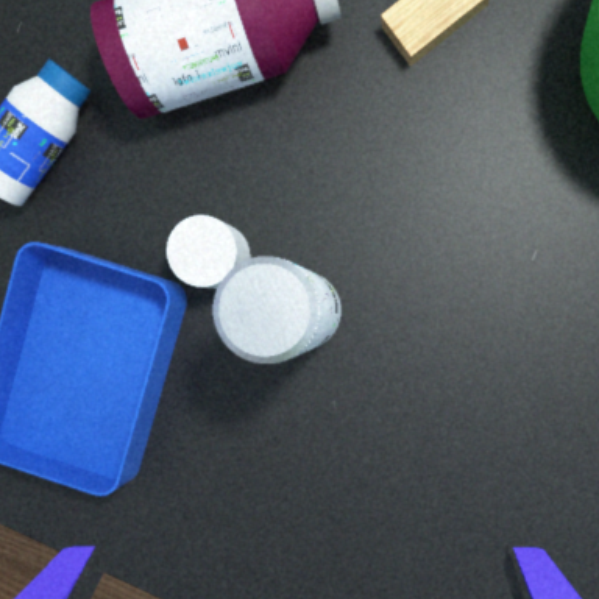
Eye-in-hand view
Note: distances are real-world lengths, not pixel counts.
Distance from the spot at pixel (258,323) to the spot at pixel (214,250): 11.4 cm
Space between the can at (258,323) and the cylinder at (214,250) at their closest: 2.0 cm
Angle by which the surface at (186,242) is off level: 0 degrees
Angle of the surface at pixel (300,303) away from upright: 89 degrees
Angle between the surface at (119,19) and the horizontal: 13 degrees
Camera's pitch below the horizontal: 82 degrees
